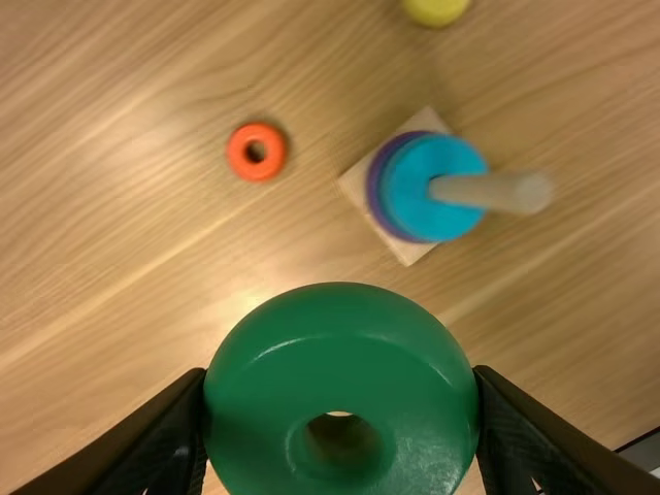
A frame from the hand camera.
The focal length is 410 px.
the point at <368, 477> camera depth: 3 in
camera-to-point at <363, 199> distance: 12 in
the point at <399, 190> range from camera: 9 in
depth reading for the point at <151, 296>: 13 in
